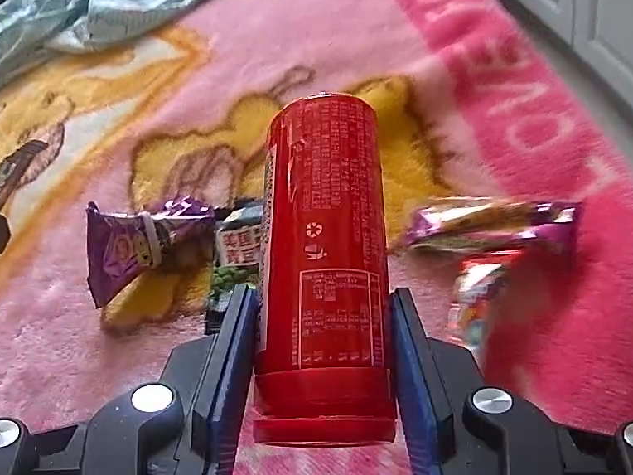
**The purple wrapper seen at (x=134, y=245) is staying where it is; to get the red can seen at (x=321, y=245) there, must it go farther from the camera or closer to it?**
farther

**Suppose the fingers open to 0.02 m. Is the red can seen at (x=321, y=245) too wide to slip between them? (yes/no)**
Yes

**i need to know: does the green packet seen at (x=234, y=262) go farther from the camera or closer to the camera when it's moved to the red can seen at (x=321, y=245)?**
closer

